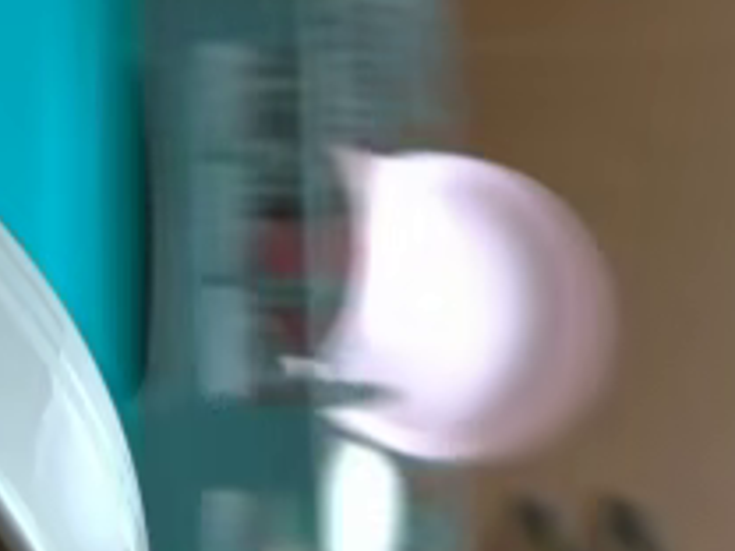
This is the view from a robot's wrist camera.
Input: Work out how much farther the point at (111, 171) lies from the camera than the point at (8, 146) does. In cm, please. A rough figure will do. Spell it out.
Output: eight centimetres
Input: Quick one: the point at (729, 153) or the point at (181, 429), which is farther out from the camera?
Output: the point at (729, 153)
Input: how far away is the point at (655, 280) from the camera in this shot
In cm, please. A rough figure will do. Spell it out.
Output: one hundred nine centimetres
